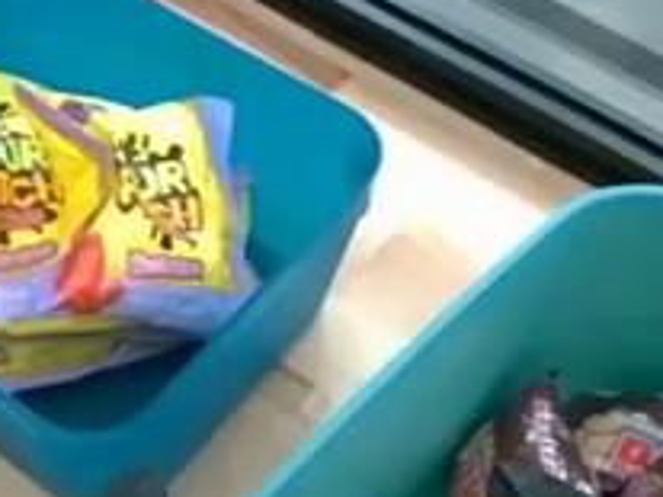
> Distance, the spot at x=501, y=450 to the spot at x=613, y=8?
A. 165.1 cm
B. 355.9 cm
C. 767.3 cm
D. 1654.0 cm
A
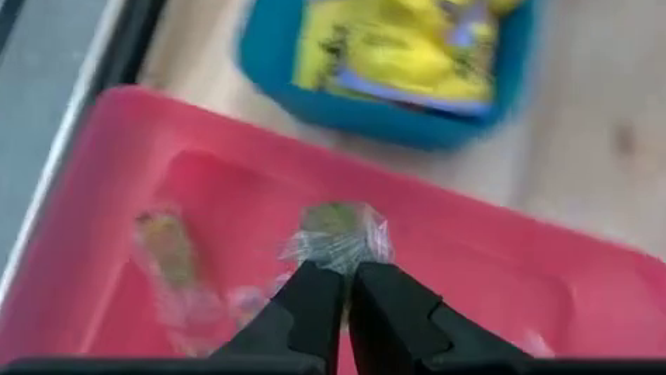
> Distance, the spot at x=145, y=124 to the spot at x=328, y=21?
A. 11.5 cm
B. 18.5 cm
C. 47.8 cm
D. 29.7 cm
A
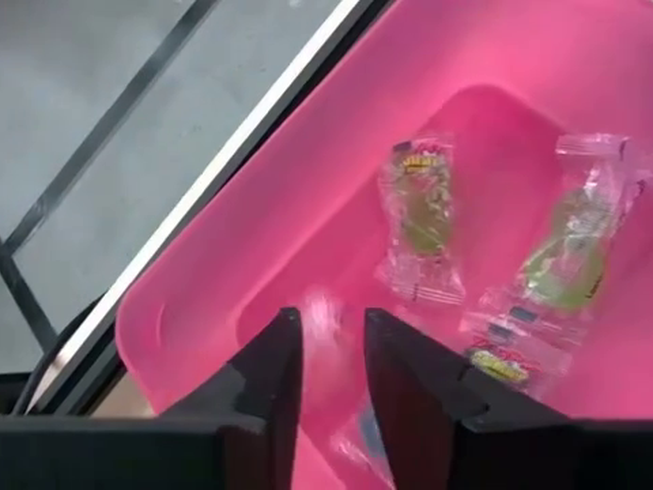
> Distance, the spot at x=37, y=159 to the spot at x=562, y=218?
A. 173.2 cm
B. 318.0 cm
A
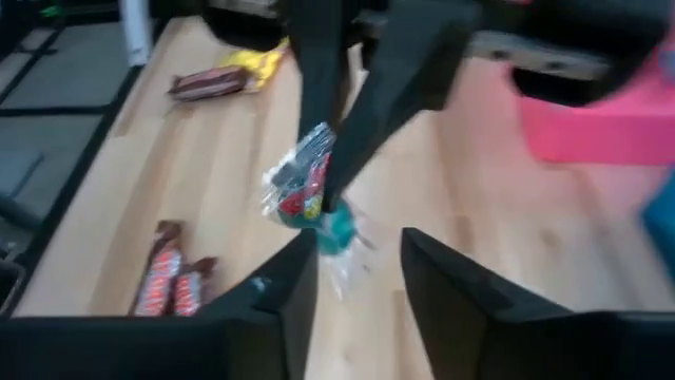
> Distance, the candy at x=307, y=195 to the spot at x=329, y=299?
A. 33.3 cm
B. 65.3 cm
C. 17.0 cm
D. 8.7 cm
C
